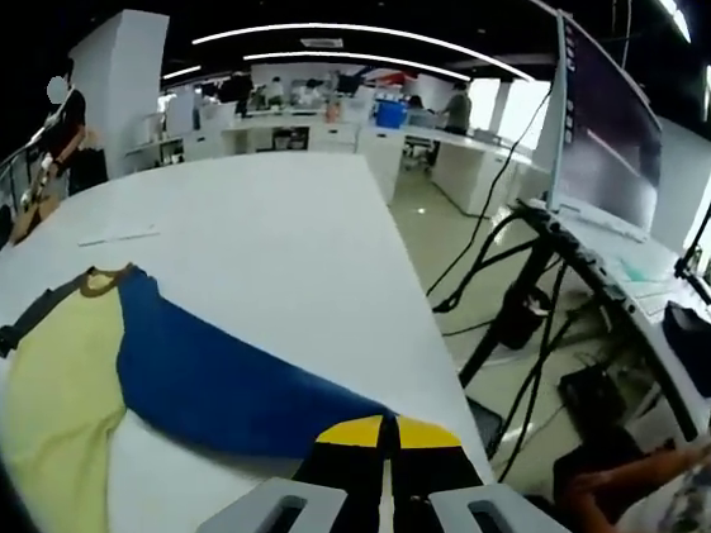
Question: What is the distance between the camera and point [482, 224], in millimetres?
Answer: 2494 millimetres

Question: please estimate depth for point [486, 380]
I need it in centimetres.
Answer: 100.0 centimetres

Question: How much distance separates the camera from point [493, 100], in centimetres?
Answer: 453.7 centimetres

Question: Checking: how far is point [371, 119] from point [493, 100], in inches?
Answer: 168.9 inches

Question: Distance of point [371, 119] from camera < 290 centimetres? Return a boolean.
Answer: true

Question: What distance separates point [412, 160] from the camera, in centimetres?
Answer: 421.2 centimetres

